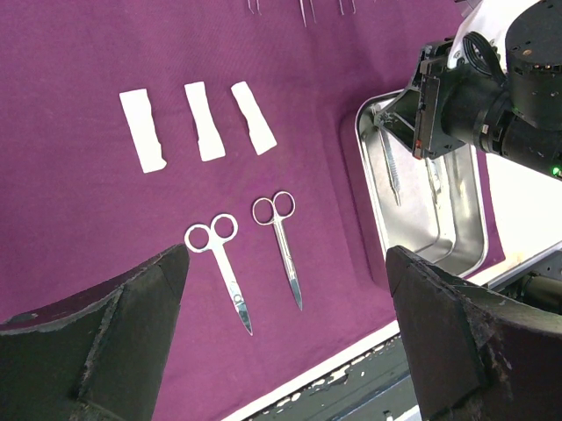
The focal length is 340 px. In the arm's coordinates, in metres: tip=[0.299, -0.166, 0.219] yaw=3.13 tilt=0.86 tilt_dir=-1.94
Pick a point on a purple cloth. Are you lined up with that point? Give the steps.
Purple cloth: at (84, 217)
Spot straight below the gripper: (213, 216)
Error right in the image ≈ -0.112 m
Error up in the image ≈ 0.005 m
Image right, in the arm's axes = (cos(yaw), sin(yaw)) = (cos(3.13), sin(3.13)) = (-1.000, 0.012)
Image up, in the arm's axes = (-sin(yaw), cos(yaw)) = (-0.012, -1.000)
Move = error right * image right + error up * image up = -0.112 * (-1.000, 0.012) + 0.005 * (-0.012, -1.000) = (0.112, -0.006) m
New position = tip + move = (0.299, -0.166) + (0.112, -0.006) = (0.411, -0.172) m
Length of the move = sqrt(0.112^2 + (-0.006)^2) = 0.112 m
Lined up (within 0.02 m)? 0.112 >= 0.02, so no
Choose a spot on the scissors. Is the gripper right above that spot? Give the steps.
Scissors: at (217, 241)
Spot straight below the gripper: (213, 216)
Error right in the image ≈ 0.003 m
Error up in the image ≈ -0.025 m
Image right, in the arm's axes = (cos(yaw), sin(yaw)) = (cos(3.13), sin(3.13)) = (-1.000, 0.012)
Image up, in the arm's axes = (-sin(yaw), cos(yaw)) = (-0.012, -1.000)
Move = error right * image right + error up * image up = 0.003 * (-1.000, 0.012) + (-0.025) * (-0.012, -1.000) = (-0.003, 0.025) m
New position = tip + move = (0.299, -0.166) + (-0.003, 0.025) = (0.296, -0.141) m
Length of the move = sqrt((-0.003)^2 + 0.025^2) = 0.025 m
Lined up (within 0.02 m)? 0.025 >= 0.02, so no
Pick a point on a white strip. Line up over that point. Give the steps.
White strip: at (135, 103)
Spot straight below the gripper: (213, 216)
Error right in the image ≈ -0.067 m
Error up in the image ≈ 0.103 m
Image right, in the arm's axes = (cos(yaw), sin(yaw)) = (cos(3.13), sin(3.13)) = (-1.000, 0.012)
Image up, in the arm's axes = (-sin(yaw), cos(yaw)) = (-0.012, -1.000)
Move = error right * image right + error up * image up = -0.067 * (-1.000, 0.012) + 0.103 * (-0.012, -1.000) = (0.066, -0.104) m
New position = tip + move = (0.299, -0.166) + (0.066, -0.104) = (0.365, -0.270) m
Length of the move = sqrt(0.066^2 + (-0.104)^2) = 0.123 m
Lined up already (within 0.02 m)? 0.123 >= 0.02, so no
